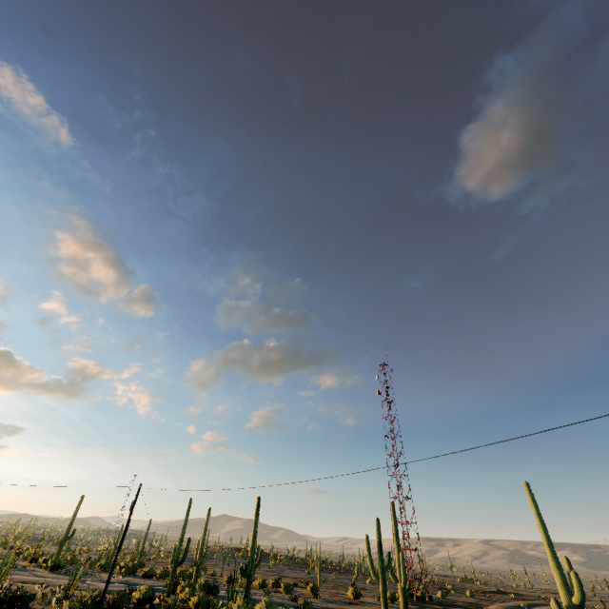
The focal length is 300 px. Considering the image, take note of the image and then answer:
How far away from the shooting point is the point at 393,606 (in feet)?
175

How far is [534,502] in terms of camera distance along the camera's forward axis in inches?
848

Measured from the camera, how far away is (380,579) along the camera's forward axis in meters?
25.9

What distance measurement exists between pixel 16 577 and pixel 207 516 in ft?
80.6

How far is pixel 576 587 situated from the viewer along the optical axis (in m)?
18.2

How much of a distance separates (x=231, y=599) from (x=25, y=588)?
22.8 metres

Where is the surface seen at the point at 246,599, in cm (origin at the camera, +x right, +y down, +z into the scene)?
(-492, 2524, 2602)

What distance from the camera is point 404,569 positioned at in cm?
2728

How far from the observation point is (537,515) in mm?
21094

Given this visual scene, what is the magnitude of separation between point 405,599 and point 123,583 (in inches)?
1624

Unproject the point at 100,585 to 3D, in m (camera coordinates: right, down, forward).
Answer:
(-26.31, 36.24, 39.25)

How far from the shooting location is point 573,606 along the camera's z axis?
18.1 metres

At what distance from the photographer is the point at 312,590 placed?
54.2 meters

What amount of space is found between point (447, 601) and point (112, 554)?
242 ft

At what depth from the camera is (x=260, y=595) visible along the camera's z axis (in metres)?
46.7

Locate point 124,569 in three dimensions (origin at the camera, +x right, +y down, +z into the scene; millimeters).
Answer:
(-32718, 48085, 55250)
